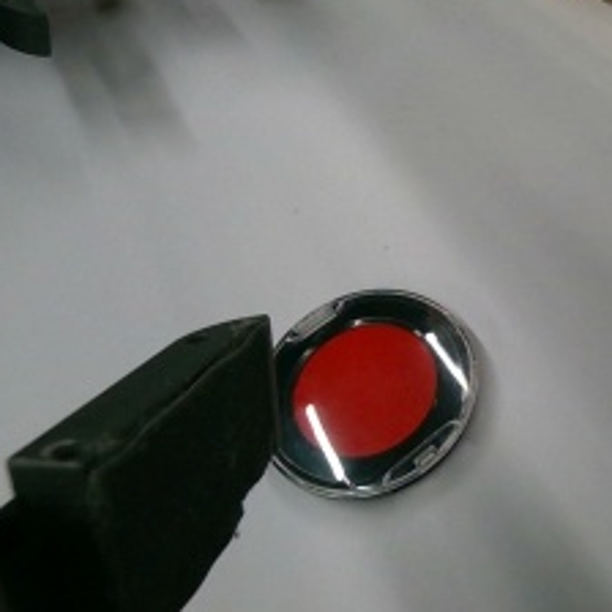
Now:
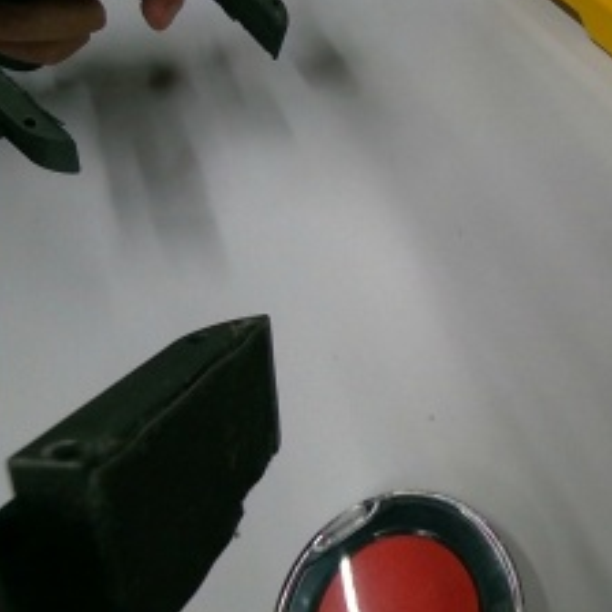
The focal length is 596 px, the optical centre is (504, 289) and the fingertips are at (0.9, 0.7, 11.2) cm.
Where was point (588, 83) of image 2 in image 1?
out of view
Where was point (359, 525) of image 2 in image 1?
[326, 322]
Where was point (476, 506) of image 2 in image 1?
[434, 306]
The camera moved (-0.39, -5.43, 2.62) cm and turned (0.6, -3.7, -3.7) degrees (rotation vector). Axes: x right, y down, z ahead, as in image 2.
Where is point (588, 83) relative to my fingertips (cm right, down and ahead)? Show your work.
Match in image 1: out of view, so can't triangulate
Depth by eye ≈ 26.6 cm
Right of the camera = (x − centre x) × depth ÷ focal length = (588 − 504) × 26.6 ÷ 596 = 3.7 cm
Down from the camera = (y − centre y) × depth ÷ focal length = (83 − 289) × 26.6 ÷ 596 = -9.2 cm
Offset = (right, down, depth) − fingertips = (3.7, -9.2, 26.6) − (0.9, 0.7, 11.2) = (2.8, -9.9, 15.4) cm
Between the fingers? no
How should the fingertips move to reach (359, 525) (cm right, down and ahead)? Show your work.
Match in image 1: (326, 322)
Lens distortion: small
With the camera's turn undone = (326, 322) rotated by (-0.6, 3.7, 3.7) degrees = (365, 318)
Disparity in y = 318 − 525 = -207 px
Pixels from centre = 318 − 289 = 29 px
Depth = (focal length × move down − pixels from centre × move ahead) ÷ disparity = (596 × (-5.43) − 29 × 2.62) ÷ (-207) = (-3236.28 − 75.98) ÷ (-207) = -3312.26 ÷ (-207) = 16.0 cm
Right of the camera = (x − centre x) × depth ÷ focal length = (359 − 504) × 16.0 ÷ 596 = -3.9 cm
Down from the camera = (y − centre y) × depth ÷ focal length = (525 − 289) × 16.0 ÷ 596 = 6.3 cm
Offset = (right, down, depth) − fingertips = (-3.9, 6.3, 16.0) − (0.9, 0.7, 11.2) = (-4.8, 5.6, 4.8) cm
Between the fingers? no
